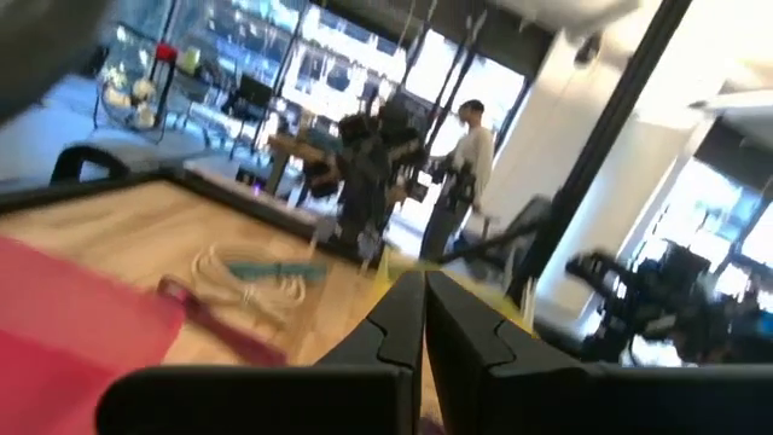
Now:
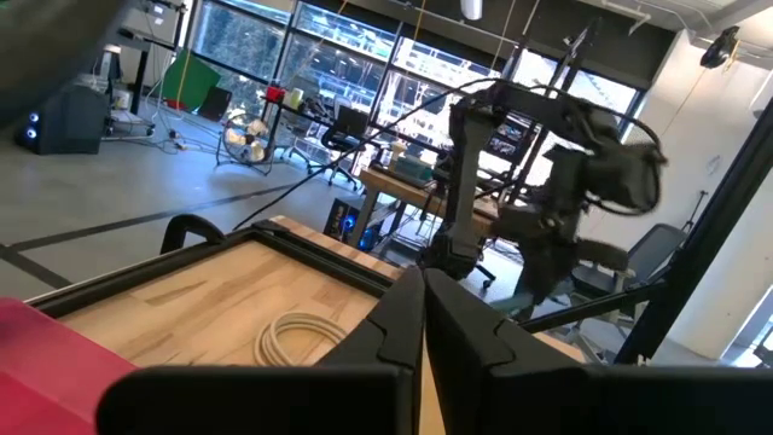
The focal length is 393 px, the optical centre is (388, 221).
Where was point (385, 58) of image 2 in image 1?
[290, 29]
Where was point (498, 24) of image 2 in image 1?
[405, 4]
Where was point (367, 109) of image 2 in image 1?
[271, 81]
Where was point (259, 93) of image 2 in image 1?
[142, 55]
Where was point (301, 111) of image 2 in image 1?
[198, 74]
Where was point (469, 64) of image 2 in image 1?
[376, 40]
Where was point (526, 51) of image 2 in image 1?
[430, 32]
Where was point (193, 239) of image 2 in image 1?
[91, 173]
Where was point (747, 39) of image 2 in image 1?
[608, 46]
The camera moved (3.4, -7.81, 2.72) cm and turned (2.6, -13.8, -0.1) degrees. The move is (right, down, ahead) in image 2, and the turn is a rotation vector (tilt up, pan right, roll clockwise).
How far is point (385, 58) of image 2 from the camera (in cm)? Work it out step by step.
Same point in image 1: (290, 29)
Lens distortion: small
With the camera's turn undone = (290, 29) rotated by (-2.6, 13.8, 0.1) degrees = (388, 56)
Parallax in x = 388 - 385 = 3 px, too small to triangulate
Estimated depth: about 460.0 cm
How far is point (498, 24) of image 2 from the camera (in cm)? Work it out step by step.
Same point in image 1: (405, 4)
Lens distortion: small
With the camera's turn undone = (405, 4) rotated by (-2.6, 13.8, 0.1) degrees = (502, 19)
Parallax in y = 19 - 24 = -5 px, too small to triangulate
Estimated depth: about 440.1 cm
